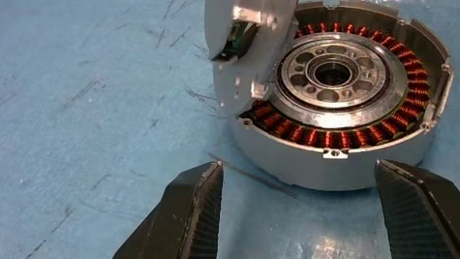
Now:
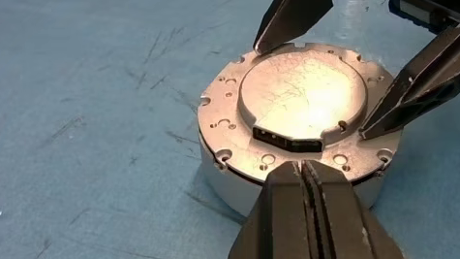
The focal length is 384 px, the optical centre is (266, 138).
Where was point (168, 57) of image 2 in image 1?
[189, 11]
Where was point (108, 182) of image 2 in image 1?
[129, 146]
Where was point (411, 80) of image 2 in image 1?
moved
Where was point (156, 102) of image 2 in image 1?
[176, 59]
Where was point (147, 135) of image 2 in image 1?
[168, 94]
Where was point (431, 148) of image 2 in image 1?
out of view
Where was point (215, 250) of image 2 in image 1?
[243, 216]
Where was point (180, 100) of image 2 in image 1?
[202, 56]
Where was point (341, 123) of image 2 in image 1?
moved
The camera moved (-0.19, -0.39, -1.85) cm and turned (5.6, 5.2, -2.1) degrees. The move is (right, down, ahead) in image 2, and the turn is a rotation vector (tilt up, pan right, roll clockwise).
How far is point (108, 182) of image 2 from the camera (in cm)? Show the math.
In image 1: (129, 146)
Lens distortion: small
Corrected for the turn = (129, 146) rotated by (-5.6, -5.2, 2.1) degrees = (86, 179)
Parallax in x = 86 − 108 = -22 px
Pixels from centre = 86 − 266 = -180 px
Depth = (focal length × move right − pixels from centre × move ahead) / parallax = (384 × (-0.19) − (-180) × (-1.85)) / (-22) = (-72.96 − 333) / (-22) = -405.96 / (-22) = 18.5 cm
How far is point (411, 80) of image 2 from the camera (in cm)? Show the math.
In image 1: it moved, so can't triangulate
Depth by eye ≈ 14.4 cm
